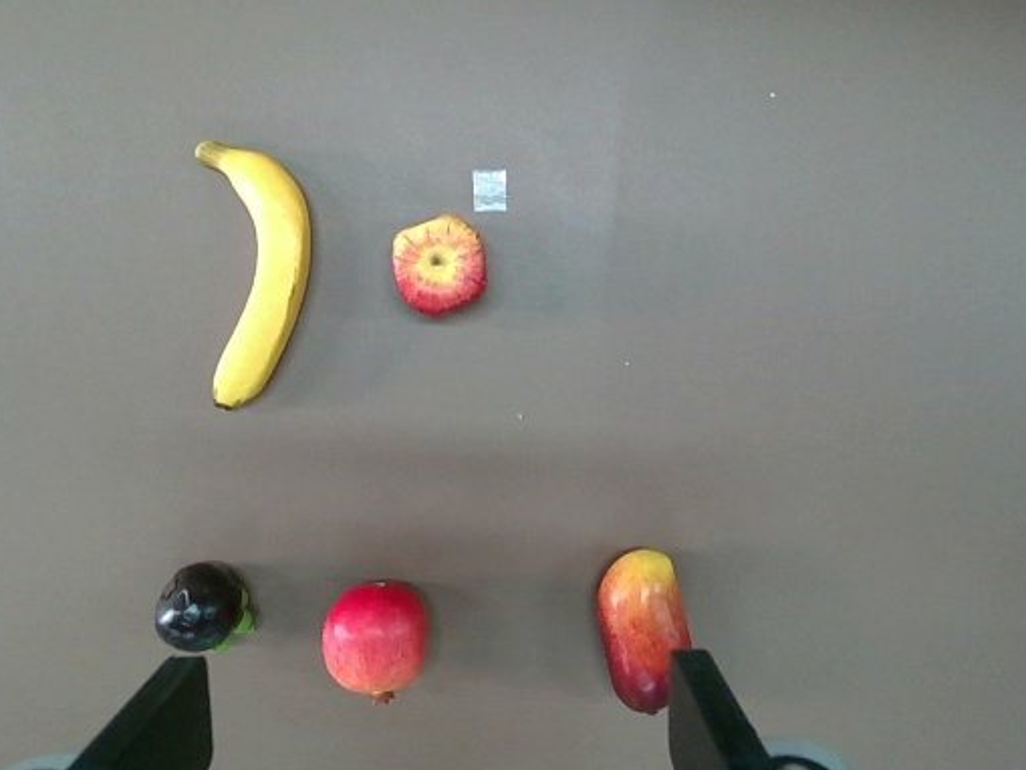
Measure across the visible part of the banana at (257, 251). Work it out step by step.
Real size: about 16.3 cm
Edge pixels: (250, 150), (267, 381)
Size in pixels = sqrt((267 - 250)^2 + (381 - 150)^2) = 232 px
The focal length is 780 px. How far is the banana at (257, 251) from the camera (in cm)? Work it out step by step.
Depth = focal length * real size / size in pixels = 780 * 16.3 / 232 = 54.8 cm
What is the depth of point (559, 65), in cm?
56.0
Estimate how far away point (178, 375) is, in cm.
58.7
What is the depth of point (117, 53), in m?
0.56
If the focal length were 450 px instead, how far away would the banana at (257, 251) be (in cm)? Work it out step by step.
Depth = focal length * real size / size in pixels = 450 * 16.3 / 232 = 31.6 cm
